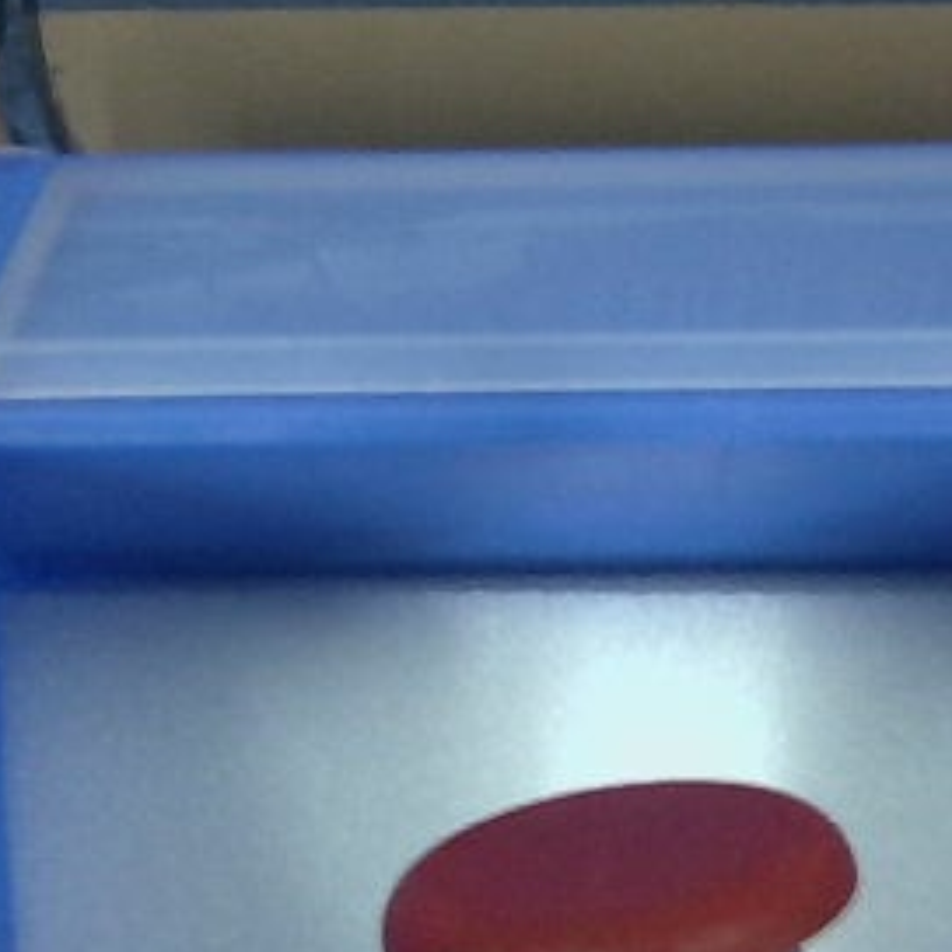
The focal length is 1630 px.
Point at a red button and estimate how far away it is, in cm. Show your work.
Location: (593, 915)
Edges: (385, 942), (853, 881)
Span in pixels = sqrt((853 - 385)**2 + (942 - 881)**2) = 472 px
True span ~ 4.2 cm
Depth = focal length * true span / span in pixels = 1630 * 4.2 / 472 = 14.5 cm
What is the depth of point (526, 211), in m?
0.174
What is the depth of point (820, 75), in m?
0.222
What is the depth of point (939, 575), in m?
0.200
